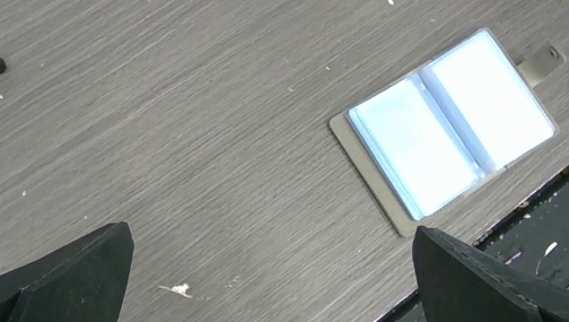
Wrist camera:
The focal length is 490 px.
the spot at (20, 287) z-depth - 9.0 cm
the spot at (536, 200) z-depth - 38.0 cm
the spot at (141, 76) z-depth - 36.1 cm
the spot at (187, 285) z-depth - 33.3 cm
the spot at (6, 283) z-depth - 9.4 cm
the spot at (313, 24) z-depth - 38.6 cm
